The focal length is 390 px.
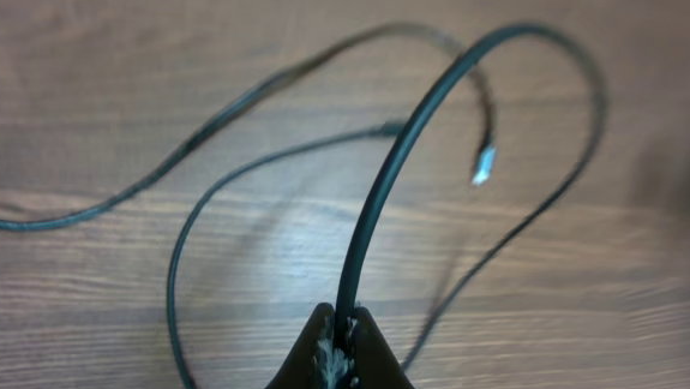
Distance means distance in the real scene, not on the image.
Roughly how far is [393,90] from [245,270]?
0.597 ft

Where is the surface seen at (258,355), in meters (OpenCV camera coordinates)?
(-0.055, 0.102, 0.249)

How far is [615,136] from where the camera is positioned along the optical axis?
0.375 meters

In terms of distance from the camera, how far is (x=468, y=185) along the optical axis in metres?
0.318

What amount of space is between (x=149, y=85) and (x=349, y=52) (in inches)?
6.01

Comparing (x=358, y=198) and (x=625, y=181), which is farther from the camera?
(x=625, y=181)

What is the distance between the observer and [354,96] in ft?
1.009

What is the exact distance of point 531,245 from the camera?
1.055 feet

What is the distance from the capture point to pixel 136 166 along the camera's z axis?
254mm

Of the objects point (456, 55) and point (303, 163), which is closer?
point (303, 163)

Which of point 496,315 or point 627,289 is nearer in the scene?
point 496,315

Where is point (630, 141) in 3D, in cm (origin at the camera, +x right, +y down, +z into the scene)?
(28.4, -5.3, 38.0)

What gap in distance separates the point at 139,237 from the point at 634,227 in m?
0.412

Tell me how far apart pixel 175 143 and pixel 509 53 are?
11.95 inches

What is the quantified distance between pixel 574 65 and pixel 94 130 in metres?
0.422

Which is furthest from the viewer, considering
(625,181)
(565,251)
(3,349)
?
(625,181)

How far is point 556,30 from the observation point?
15.22 inches

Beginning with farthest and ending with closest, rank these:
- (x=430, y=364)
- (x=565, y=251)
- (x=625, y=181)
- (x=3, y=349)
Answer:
(x=625, y=181)
(x=565, y=251)
(x=430, y=364)
(x=3, y=349)

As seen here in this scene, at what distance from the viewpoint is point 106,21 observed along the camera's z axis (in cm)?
26.8

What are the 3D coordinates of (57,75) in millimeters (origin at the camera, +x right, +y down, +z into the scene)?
(-188, -78, 252)

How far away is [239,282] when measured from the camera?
0.255 metres

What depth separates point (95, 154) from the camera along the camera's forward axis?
24.8 cm

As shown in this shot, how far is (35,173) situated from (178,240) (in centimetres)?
9.4
